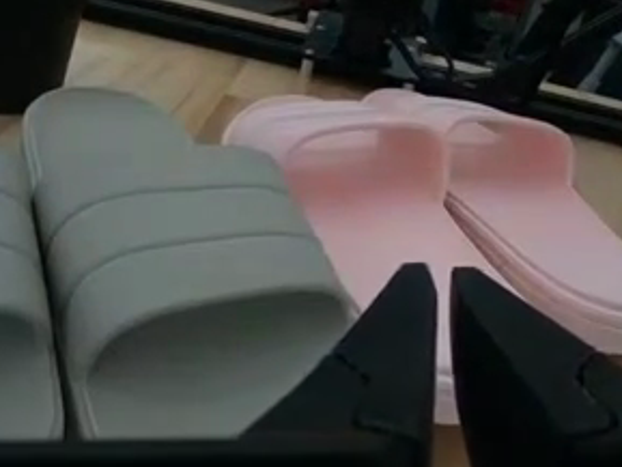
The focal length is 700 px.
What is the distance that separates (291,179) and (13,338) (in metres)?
0.143

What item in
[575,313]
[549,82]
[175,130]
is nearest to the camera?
[575,313]

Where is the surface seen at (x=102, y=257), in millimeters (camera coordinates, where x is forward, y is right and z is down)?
(205, -59, 6)

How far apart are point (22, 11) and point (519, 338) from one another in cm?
48.1

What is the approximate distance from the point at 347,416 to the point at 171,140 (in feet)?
0.952

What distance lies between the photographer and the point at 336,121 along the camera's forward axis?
32.4 cm

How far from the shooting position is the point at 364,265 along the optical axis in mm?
278

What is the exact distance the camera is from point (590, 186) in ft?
2.082

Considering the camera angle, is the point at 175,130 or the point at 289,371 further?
the point at 175,130

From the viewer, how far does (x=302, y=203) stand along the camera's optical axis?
0.310 metres

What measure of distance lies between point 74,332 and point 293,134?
14.6 centimetres

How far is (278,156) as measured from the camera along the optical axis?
0.311m

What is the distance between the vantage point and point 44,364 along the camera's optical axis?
20.4 centimetres

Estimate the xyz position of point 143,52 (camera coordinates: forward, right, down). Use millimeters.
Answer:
(704, -166, -181)

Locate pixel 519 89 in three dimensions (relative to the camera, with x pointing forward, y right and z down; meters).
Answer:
(0.747, 0.232, -0.160)

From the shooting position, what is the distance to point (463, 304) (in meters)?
0.092

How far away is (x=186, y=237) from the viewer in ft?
0.715

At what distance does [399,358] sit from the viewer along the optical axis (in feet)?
0.242

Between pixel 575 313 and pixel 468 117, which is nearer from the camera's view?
pixel 575 313

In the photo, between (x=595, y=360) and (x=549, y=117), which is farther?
(x=549, y=117)

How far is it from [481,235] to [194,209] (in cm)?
15.5

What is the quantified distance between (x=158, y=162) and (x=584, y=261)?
7.73 inches

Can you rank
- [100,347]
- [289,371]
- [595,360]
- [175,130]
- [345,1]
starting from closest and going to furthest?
[595,360], [100,347], [289,371], [175,130], [345,1]
